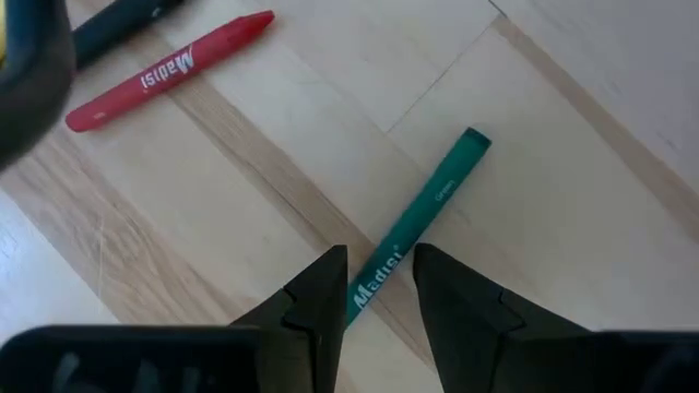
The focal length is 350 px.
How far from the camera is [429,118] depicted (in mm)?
97

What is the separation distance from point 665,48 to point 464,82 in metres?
0.04

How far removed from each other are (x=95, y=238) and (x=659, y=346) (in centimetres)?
16.6

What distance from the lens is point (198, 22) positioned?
0.11 meters

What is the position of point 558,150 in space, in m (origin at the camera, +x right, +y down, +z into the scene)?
(0.053, -0.013, 0.090)

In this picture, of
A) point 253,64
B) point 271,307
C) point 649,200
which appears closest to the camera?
point 271,307

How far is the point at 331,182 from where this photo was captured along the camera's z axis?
0.354 feet

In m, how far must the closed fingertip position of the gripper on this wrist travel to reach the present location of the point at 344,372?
0.04

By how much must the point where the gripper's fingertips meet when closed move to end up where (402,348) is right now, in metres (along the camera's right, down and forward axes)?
(0.006, 0.028, 0.002)

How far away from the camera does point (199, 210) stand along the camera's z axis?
4.80 inches

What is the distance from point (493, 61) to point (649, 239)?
6.0 cm

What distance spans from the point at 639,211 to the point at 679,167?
13 millimetres

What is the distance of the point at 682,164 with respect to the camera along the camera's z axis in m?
0.08

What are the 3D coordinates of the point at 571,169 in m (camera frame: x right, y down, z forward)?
(0.057, -0.008, 0.090)

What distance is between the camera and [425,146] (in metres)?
0.10

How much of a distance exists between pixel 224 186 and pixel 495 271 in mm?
88

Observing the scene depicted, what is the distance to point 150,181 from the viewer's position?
125 mm

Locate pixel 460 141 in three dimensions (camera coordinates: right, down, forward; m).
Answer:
(0.029, -0.016, 0.094)

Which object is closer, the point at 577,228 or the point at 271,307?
the point at 271,307

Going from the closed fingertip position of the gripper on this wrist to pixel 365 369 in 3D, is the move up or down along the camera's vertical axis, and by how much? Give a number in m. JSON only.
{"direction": "down", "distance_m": 0.037}

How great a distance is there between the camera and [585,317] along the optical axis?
0.10 metres

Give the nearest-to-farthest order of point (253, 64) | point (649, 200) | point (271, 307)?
1. point (271, 307)
2. point (649, 200)
3. point (253, 64)

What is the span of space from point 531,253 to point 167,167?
0.12 m

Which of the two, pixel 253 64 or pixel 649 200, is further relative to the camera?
pixel 253 64

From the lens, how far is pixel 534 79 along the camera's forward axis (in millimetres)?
89

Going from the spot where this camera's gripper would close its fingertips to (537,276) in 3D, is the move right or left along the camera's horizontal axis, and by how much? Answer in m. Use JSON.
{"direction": "right", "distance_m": 0.041}
